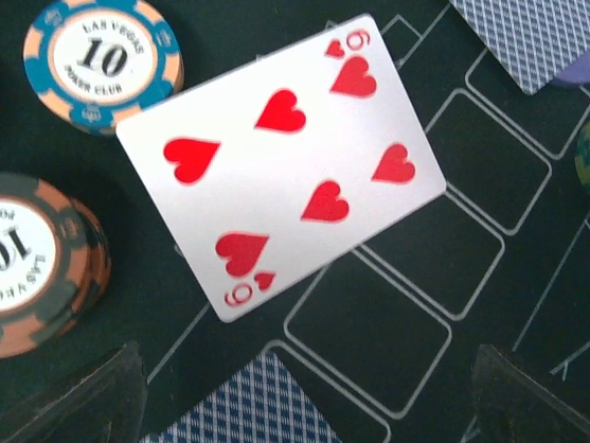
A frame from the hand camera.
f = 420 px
pixel (279, 351) camera distance:
12.0 cm.
pixel (27, 325) distance to camera:
9.4 cm.
pixel (279, 351) ↔ pixel (367, 325) distance:
2.8 cm.
camera depth of pixel (382, 73):
13.1 cm.
shallower of pixel (561, 304) and pixel (220, 119):
Pixel (220, 119).
